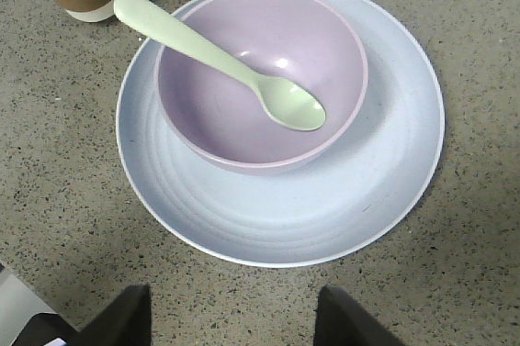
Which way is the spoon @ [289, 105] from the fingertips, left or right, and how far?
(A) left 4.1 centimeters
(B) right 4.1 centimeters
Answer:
B
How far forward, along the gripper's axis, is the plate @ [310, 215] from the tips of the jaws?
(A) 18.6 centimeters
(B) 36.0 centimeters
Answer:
A
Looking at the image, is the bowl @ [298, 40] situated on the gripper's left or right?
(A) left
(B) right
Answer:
B
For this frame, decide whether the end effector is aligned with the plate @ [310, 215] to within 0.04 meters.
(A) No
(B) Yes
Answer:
A
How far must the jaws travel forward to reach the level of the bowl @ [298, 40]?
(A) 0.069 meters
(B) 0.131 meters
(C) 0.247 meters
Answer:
C
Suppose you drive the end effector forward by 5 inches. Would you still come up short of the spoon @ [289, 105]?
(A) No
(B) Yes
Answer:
B
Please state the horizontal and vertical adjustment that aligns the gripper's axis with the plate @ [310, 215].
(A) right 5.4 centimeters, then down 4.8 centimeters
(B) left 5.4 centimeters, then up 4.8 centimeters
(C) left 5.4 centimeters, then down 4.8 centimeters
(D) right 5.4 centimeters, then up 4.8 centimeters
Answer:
A
